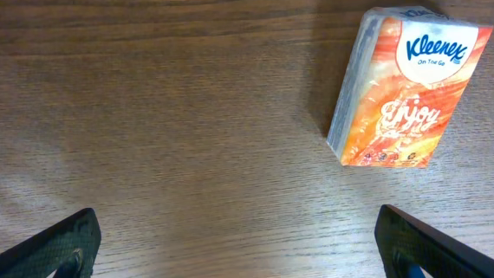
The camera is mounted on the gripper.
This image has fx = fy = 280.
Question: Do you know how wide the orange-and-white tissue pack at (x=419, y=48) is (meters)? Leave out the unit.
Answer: 0.053

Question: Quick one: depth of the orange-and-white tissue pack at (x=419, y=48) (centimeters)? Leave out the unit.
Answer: 11.8

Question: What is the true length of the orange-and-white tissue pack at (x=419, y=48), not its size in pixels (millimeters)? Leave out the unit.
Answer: 76

